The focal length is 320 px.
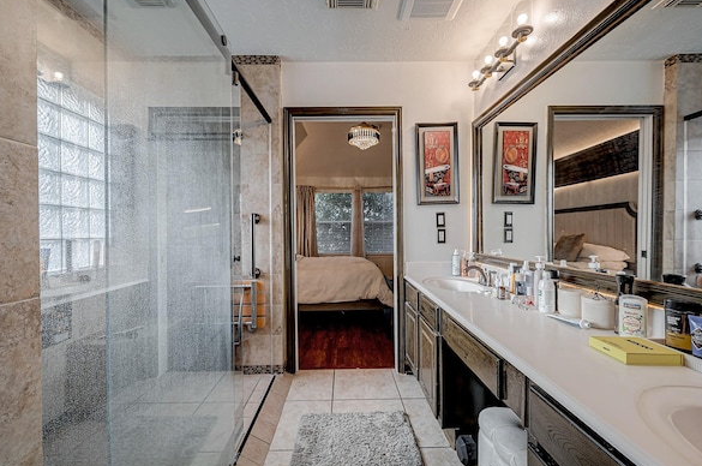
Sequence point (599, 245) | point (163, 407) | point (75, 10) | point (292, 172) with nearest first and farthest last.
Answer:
point (75, 10) < point (163, 407) < point (599, 245) < point (292, 172)

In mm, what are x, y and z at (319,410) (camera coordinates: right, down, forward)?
(-211, 1176, 2140)

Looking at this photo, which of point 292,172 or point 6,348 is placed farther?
point 292,172

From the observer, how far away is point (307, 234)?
591 cm

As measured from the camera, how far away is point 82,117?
3.02 feet

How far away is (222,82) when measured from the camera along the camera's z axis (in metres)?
1.52

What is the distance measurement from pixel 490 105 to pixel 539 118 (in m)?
0.62

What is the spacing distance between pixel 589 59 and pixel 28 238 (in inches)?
79.7

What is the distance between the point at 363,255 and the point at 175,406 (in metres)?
4.94

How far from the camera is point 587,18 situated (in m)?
1.44

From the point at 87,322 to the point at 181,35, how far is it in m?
1.07

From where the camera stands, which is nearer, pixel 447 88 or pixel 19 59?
pixel 19 59

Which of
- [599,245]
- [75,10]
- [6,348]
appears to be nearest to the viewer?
[6,348]

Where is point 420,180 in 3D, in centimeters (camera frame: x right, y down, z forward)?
(57, -43, 265)

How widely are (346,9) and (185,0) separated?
1.08 meters

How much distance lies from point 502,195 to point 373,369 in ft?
5.69

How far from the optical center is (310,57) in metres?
2.53

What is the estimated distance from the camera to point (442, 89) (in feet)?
8.73

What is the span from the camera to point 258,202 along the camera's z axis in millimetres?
2592

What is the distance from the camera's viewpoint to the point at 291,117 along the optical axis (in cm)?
263

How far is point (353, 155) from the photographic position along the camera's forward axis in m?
5.56

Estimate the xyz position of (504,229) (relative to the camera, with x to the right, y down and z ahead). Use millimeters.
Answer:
(1053, -22, 2215)

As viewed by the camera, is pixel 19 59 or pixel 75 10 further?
pixel 75 10
